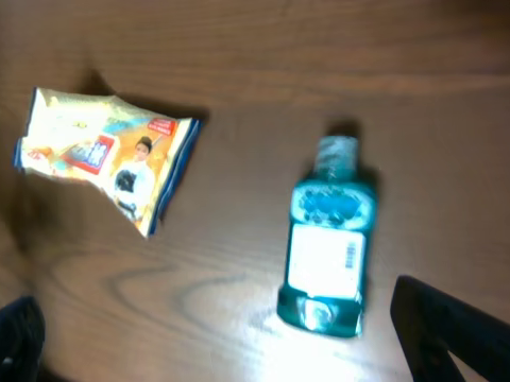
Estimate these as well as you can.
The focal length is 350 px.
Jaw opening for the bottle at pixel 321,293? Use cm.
I'd put it at 6.4 centimeters.
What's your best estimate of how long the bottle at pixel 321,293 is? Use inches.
Somewhere around 6.7 inches.
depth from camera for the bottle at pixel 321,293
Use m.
That's 0.292 meters.
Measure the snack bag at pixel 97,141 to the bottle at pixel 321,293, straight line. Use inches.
About 10.5 inches apart.
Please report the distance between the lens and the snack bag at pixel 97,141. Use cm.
The camera is 36.8 centimeters from the snack bag at pixel 97,141.
